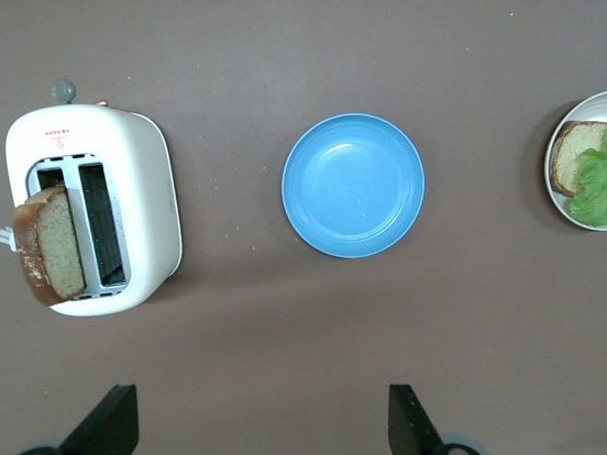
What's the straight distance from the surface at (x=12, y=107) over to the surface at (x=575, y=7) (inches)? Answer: Around 30.9 inches, point to point.
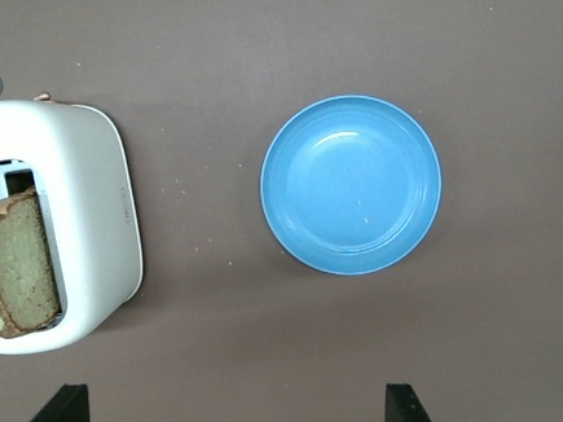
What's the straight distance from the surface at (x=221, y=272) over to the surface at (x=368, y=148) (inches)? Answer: Around 8.8 inches, point to point.
